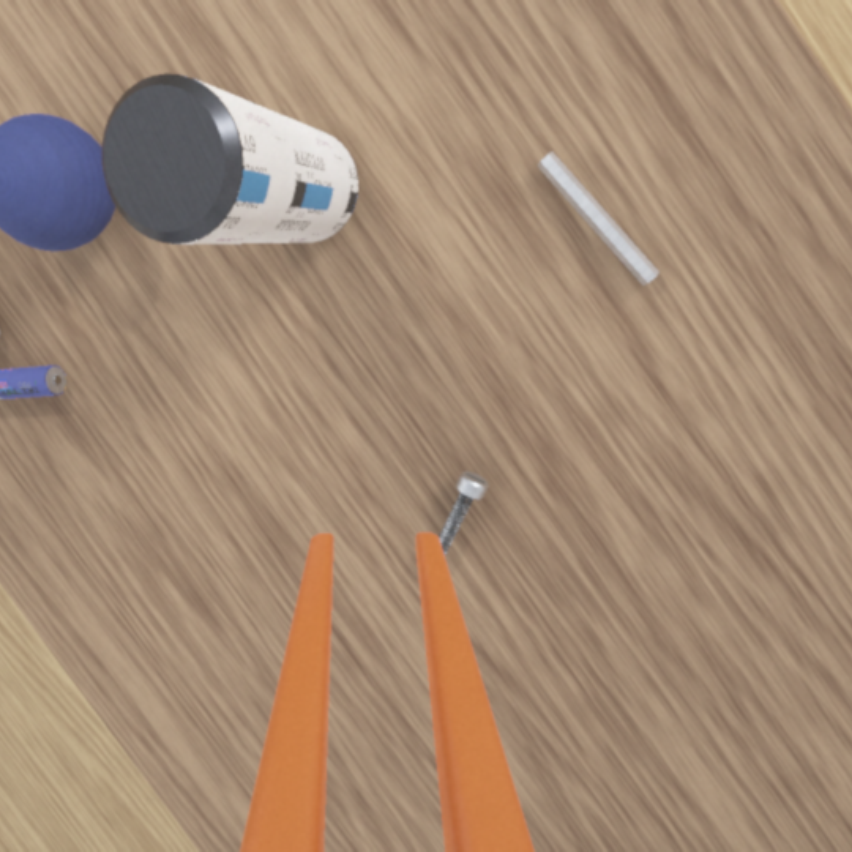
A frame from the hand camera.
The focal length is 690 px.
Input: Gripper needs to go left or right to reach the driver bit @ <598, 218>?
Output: Right
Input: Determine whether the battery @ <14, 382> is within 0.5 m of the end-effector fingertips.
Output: Yes
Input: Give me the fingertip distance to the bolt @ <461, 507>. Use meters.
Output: 0.212 m
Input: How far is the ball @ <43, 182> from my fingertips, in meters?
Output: 0.270 m
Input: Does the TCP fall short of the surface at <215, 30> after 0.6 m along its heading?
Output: No
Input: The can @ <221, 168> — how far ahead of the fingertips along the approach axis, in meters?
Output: 0.118 m
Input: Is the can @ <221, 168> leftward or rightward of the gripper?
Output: Left
